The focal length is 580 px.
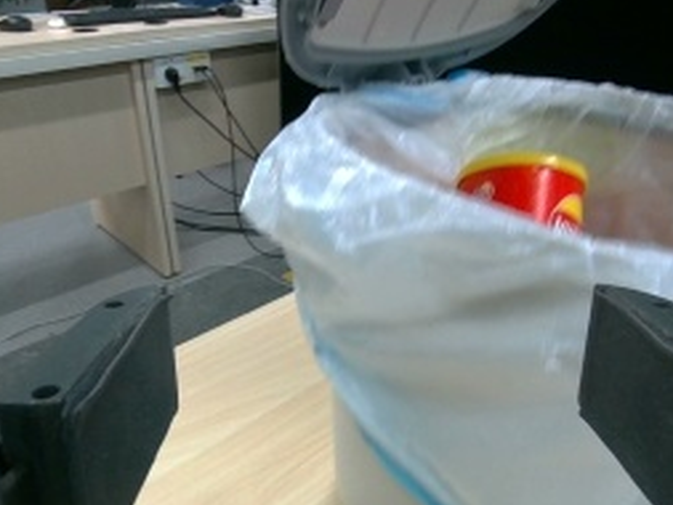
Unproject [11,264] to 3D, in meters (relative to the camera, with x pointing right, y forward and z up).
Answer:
(-1.075, 1.897, -0.041)

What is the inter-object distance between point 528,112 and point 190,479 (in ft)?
1.028

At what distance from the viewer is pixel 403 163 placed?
0.294m

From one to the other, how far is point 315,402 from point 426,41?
0.894ft

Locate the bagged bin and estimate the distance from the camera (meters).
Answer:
(567,317), 0.164 meters

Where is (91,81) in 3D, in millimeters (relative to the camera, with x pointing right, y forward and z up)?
(-621, 1473, 434)

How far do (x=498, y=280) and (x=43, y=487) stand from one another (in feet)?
0.434

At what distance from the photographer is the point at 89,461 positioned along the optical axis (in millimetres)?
67

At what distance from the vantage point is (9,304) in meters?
1.696

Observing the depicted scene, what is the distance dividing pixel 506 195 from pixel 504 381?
139mm

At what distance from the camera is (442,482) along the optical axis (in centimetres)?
21.2

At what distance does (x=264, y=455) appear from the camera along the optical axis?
1.303 feet

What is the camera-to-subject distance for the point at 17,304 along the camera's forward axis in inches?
66.81

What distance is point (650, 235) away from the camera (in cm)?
31.4

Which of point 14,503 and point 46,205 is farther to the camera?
point 46,205

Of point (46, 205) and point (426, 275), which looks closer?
point (426, 275)

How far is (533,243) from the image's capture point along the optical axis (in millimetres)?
161

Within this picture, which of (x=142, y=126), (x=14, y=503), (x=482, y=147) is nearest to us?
(x=14, y=503)
